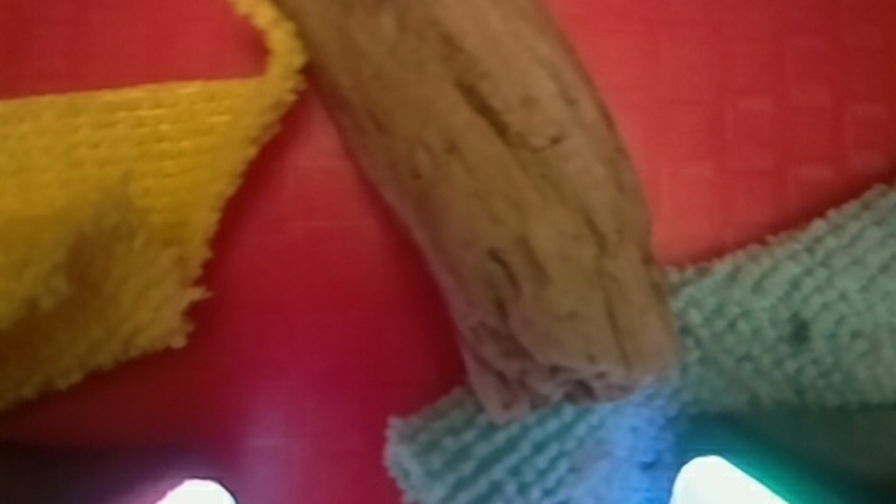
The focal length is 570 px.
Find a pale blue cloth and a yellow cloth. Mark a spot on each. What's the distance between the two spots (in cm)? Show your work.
Pale blue cloth: at (806, 361), depth ≈ 6.4 cm
Yellow cloth: at (52, 229), depth ≈ 5.9 cm
Gap across the image ≈ 8.6 cm
Depth gap = 6.4 - 5.9 = 0.5 cm
Total distance = √(gap across the image² + depth gap²) = √(8.6² + 0.5²) = 8.6 cm
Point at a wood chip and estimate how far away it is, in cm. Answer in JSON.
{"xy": [486, 151], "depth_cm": 5.0}
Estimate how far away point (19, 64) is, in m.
0.063
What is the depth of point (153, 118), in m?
0.062
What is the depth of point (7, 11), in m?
0.063
